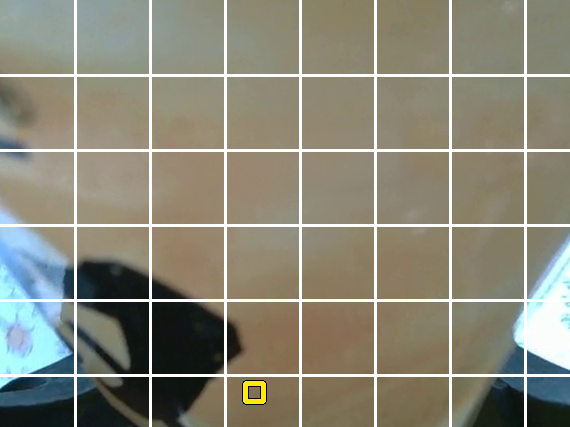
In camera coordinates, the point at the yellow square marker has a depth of 0.049 m.
